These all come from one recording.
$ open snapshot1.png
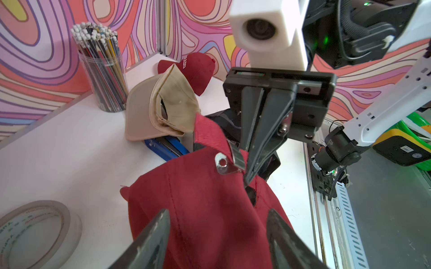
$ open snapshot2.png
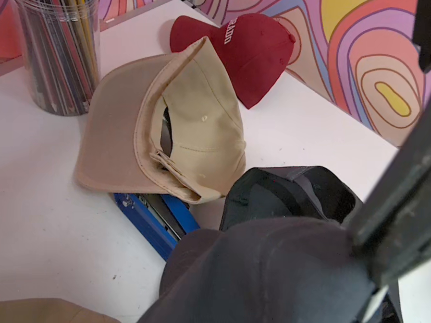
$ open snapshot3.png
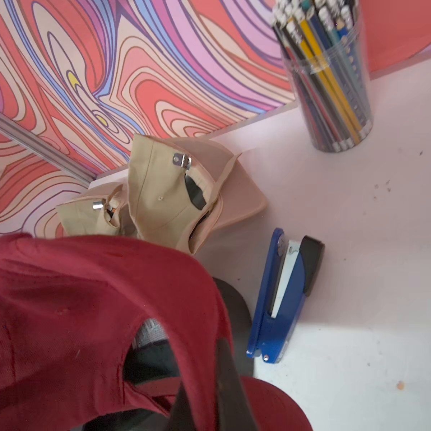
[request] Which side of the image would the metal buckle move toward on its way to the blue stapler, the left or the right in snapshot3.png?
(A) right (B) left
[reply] A
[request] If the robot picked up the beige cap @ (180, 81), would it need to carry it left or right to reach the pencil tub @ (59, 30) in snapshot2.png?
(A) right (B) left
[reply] B
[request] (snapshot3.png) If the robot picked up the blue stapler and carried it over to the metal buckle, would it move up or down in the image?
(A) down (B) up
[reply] B
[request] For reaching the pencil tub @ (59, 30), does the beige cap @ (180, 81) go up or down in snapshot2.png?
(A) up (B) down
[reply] A
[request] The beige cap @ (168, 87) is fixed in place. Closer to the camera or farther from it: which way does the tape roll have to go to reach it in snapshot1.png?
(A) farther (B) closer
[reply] A
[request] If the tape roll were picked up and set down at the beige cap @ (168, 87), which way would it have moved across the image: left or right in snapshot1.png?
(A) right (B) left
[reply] A
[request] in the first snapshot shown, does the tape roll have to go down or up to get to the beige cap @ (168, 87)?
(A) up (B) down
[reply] A
